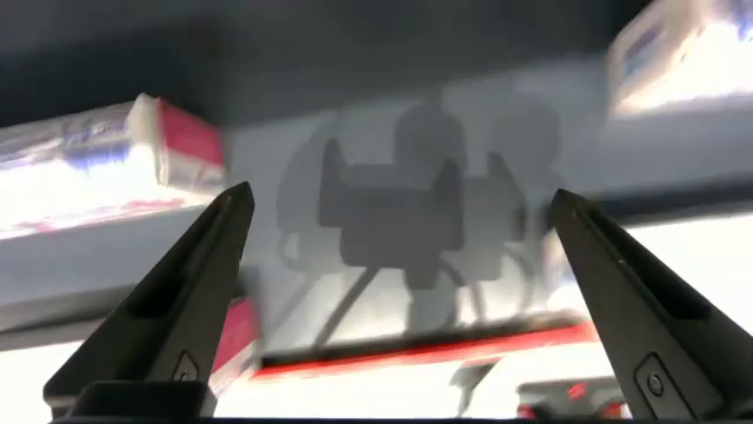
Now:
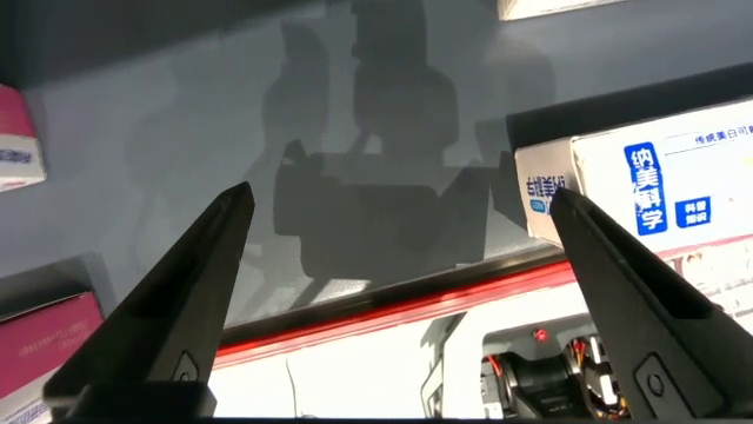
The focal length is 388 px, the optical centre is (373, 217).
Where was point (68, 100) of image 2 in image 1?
[252, 141]
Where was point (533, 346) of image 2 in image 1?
[567, 401]
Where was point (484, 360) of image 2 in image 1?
[519, 409]
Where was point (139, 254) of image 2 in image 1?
[290, 270]
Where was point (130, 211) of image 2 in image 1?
[288, 233]
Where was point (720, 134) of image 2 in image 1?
out of view
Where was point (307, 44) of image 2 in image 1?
[449, 116]
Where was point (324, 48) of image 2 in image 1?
[463, 121]
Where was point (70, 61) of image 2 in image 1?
[257, 111]
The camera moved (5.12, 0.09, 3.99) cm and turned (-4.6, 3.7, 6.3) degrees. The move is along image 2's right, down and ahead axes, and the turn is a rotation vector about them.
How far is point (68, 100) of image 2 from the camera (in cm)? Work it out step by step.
Same point in image 1: (252, 141)
Lens distortion: small
Without the rotation = (252, 141) rotated by (4.6, -3.7, -6.3) degrees = (212, 122)
Shift in x = 212 − 68 = 144 px
Pixels from centre = 212 − 373 = -161 px
Depth = (focal length × move right − pixels from centre × move ahead) ÷ shift = (388 × 5.12 − (-161) × 3.99) ÷ 144 = (1986.56 − (-642.39)) ÷ 144 = 2628.95 ÷ 144 = 18.3 cm
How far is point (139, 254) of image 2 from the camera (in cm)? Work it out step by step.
Same point in image 1: (290, 270)
Lens distortion: small
Without the rotation = (290, 270) rotated by (4.6, -3.7, -6.3) degrees = (269, 249)
Shift in x = 269 − 139 = 130 px
Pixels from centre = 269 − 373 = -104 px
Depth = (focal length × move right − pixels from centre × move ahead) ÷ shift = (388 × 5.12 − (-104) × 3.99) ÷ 130 = (1986.56 − (-414.96)) ÷ 130 = 2401.52 ÷ 130 = 18.5 cm
